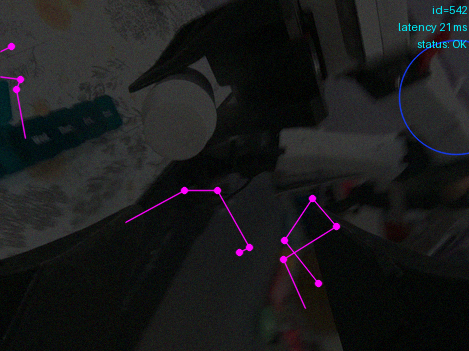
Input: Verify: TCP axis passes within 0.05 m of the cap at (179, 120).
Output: Yes
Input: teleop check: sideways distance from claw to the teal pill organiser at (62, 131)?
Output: Left: 0.164 m
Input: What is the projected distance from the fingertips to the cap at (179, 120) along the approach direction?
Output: 0.052 m
